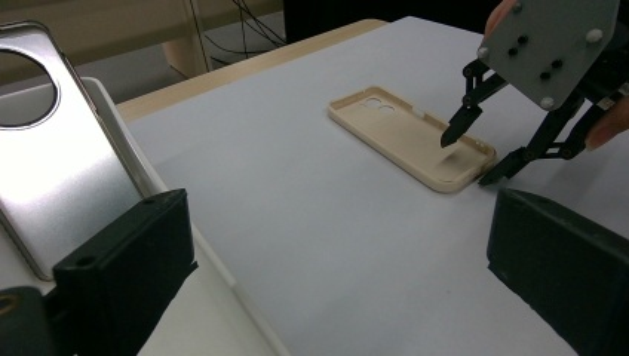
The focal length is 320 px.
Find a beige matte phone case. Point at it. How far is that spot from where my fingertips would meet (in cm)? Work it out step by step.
Where the fingertips would meet: pixel (341, 199), depth ≈ 11.4 cm
Beige matte phone case: pixel (401, 131), depth ≈ 34.1 cm
Forward = object depth - fingertip depth = 34.1 - 11.4 = 22.7 cm
Right of the fingertips ≈ 8.3 cm
Down from the fingertips ≈ -5.7 cm
Straight-line distance = sqrt(forward^2 + right^2 + down^2) = sqrt(22.7^2 + 8.3^2 + (-5.7)^2) = 24.8 cm
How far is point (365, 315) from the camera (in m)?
0.20
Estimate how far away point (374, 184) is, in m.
0.28
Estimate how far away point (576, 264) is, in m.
0.06
